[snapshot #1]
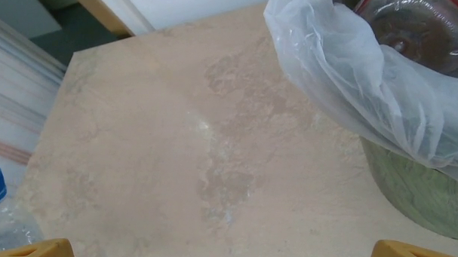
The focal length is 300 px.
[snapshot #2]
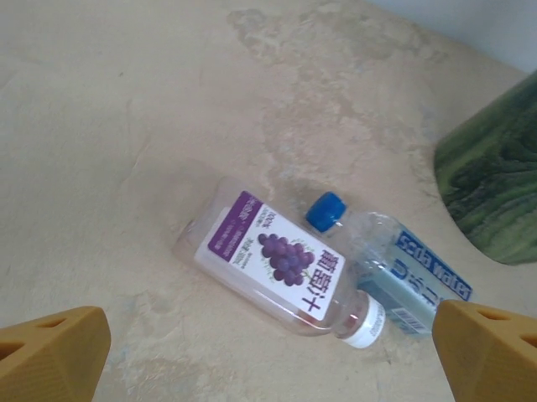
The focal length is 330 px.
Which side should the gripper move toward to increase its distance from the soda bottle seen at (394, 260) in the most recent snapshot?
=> Left.
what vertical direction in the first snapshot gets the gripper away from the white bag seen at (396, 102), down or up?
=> Down.
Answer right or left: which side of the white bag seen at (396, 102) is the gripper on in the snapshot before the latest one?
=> Left.
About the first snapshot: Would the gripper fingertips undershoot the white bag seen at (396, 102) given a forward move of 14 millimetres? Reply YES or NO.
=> YES.
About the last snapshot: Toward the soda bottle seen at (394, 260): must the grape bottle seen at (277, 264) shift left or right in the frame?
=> Right.
